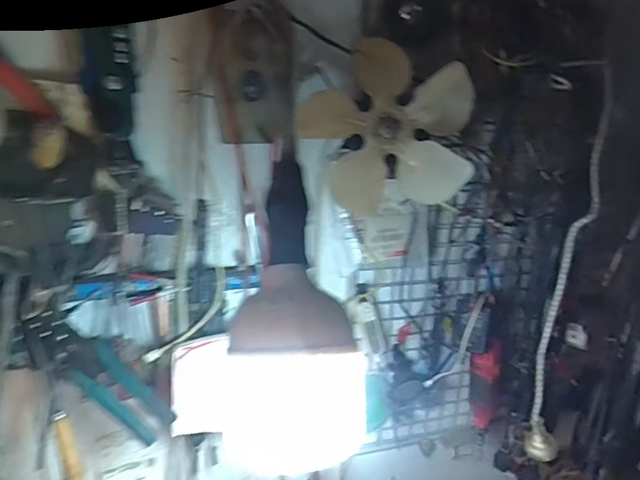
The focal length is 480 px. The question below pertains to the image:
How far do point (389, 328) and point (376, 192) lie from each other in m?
0.311

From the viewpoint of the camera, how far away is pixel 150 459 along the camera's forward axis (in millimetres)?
682

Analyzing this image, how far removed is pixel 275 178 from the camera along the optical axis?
1.234 ft

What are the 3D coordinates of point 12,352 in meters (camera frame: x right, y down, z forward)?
(-0.330, 0.120, 0.516)

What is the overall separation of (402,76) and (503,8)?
17.1 centimetres

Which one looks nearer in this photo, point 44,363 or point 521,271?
point 44,363

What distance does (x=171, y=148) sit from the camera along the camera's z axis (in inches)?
21.91

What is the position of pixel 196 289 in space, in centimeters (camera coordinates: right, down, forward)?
(-15.2, 6.1, 59.2)

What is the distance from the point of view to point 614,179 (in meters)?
0.705

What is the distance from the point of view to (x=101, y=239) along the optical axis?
0.545 meters

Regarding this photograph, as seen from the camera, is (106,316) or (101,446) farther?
(101,446)

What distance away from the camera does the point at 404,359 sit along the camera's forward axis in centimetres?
75.4

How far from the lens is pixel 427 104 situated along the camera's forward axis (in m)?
0.514

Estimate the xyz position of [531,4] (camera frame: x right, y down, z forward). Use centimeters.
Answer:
(25.8, -28.7, 58.6)

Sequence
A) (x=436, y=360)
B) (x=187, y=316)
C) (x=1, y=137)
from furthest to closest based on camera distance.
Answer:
(x=436, y=360), (x=187, y=316), (x=1, y=137)

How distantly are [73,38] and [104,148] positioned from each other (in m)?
0.109

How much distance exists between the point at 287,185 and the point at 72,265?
0.291 m

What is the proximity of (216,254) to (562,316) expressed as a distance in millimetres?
512

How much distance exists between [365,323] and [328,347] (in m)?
0.362

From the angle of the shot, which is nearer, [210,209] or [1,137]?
[1,137]

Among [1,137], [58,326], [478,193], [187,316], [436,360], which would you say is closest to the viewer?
[1,137]

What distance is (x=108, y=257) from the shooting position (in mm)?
569

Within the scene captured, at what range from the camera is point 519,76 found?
59.0cm
